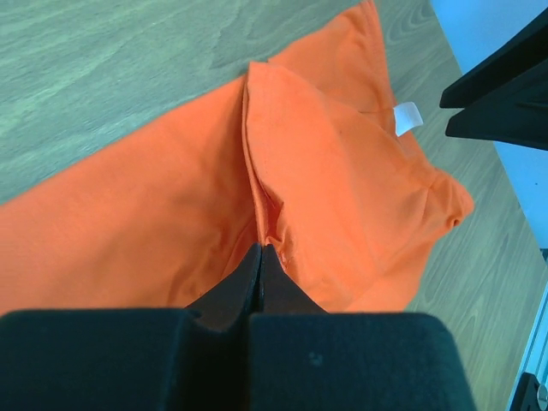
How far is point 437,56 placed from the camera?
381 millimetres

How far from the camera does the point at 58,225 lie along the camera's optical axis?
157mm

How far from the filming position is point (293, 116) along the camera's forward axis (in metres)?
0.231

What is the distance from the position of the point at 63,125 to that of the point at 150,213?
0.201 feet

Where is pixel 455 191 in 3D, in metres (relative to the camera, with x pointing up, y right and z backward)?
(0.017, 0.164, -0.305)

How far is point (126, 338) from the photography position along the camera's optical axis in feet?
0.105

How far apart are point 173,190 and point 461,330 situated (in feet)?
1.064

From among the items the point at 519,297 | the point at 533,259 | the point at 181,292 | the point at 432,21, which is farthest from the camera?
the point at 533,259

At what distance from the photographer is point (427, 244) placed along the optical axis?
0.295 metres

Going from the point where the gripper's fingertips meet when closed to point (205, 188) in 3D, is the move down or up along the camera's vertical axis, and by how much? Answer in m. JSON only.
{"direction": "up", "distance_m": 0.029}

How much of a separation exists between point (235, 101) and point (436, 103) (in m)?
0.257

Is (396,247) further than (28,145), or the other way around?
(396,247)

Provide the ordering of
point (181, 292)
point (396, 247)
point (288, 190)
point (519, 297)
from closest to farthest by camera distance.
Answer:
point (181, 292), point (288, 190), point (396, 247), point (519, 297)

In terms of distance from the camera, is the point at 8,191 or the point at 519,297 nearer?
the point at 8,191

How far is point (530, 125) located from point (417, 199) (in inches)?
4.64

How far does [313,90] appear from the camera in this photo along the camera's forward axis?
240mm

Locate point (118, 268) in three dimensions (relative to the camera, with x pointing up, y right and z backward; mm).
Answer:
(-29, -80, -169)

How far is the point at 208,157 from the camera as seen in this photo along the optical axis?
202mm

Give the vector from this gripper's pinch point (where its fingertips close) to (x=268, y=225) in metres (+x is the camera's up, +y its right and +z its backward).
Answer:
(0.007, 0.001, -0.052)

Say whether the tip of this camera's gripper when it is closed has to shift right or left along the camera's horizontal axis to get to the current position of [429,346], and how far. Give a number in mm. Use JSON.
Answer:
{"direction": "right", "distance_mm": 20}

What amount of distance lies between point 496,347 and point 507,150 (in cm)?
24.8

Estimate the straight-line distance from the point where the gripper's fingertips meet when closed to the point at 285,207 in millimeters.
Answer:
56

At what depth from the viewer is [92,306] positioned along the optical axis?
0.161 meters

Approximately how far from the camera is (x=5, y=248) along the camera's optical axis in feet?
0.476

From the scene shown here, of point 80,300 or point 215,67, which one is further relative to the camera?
point 215,67

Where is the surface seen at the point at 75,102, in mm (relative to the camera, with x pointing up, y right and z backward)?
(56, -104, -172)

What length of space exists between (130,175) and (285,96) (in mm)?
116
